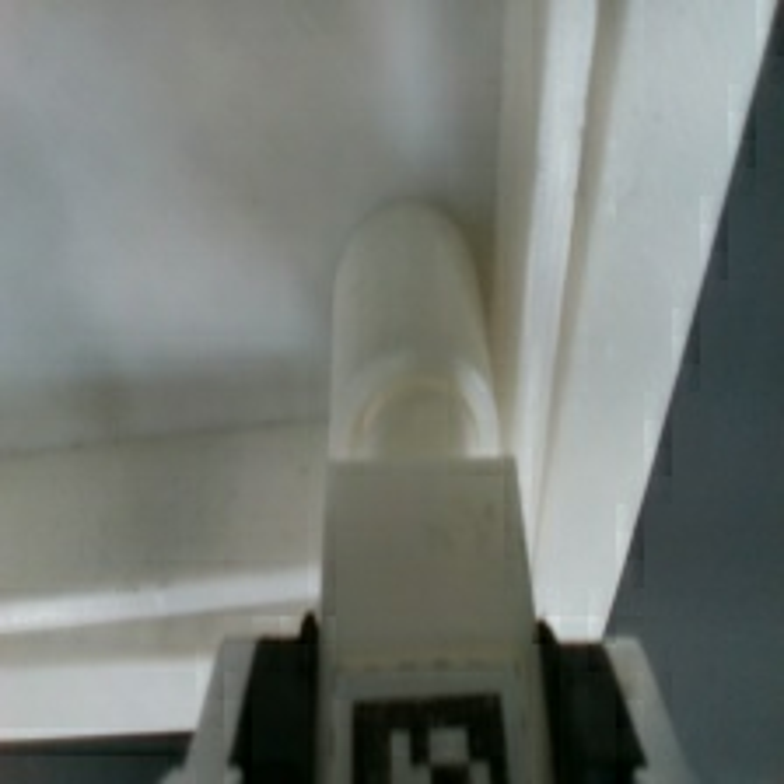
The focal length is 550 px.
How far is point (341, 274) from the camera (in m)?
0.12
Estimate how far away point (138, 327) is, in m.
0.13
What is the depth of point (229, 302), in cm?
12.5
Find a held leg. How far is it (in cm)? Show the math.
Location: (421, 386)
Endpoints: (334, 332), (484, 332)
Apparent size = 484 − 334 = 150 px
Physical size ≈ 3.0 cm
Depth = focal length × physical size / apparent size = 550 × 3.0 / 150 = 11.0 cm
